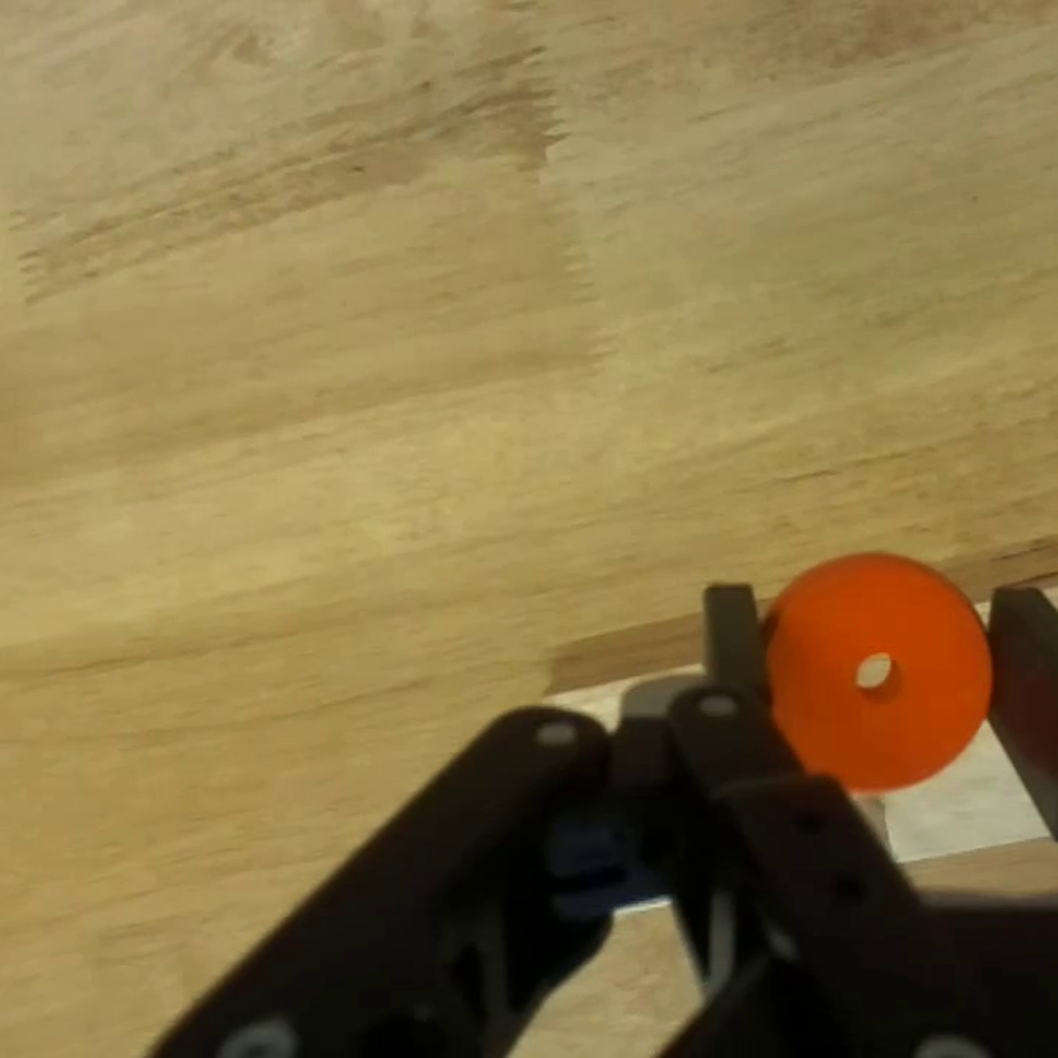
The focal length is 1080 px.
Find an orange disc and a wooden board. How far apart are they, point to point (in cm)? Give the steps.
Orange disc: pixel (879, 663), depth ~ 16.6 cm
Wooden board: pixel (957, 813), depth ~ 23.7 cm
Offset in the image plane ~ 5.1 cm
Depth offset = 23.7 - 16.6 = 7.1 cm
Straight-line distance = sqrt(offset in the image plane**2 + depth offset**2) = sqrt(5.1**2 + 7.1**2) = 8.7 cm
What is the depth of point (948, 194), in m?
0.231
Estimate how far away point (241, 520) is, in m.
0.259
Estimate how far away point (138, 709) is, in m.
0.268
